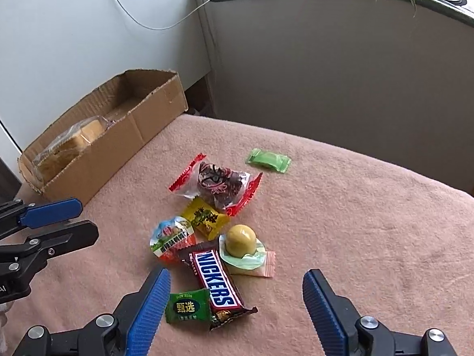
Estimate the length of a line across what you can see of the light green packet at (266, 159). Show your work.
Actual size ≈ 4.9 cm
Edge pixels: (248, 155), (289, 165)
Size in pixels = √((289 - 248)² + (165 - 155)²) = 42 px
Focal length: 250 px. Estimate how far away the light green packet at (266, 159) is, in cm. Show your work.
Distance = focal length × actual size / size in pixels = 250 × 4.9 / 42 = 29.2 cm
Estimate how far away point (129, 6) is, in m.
0.402
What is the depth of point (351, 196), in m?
0.232
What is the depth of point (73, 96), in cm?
39.9
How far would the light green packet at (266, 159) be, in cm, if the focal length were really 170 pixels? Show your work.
Distance = focal length × actual size / size in pixels = 170 × 4.9 / 42 = 19.8 cm
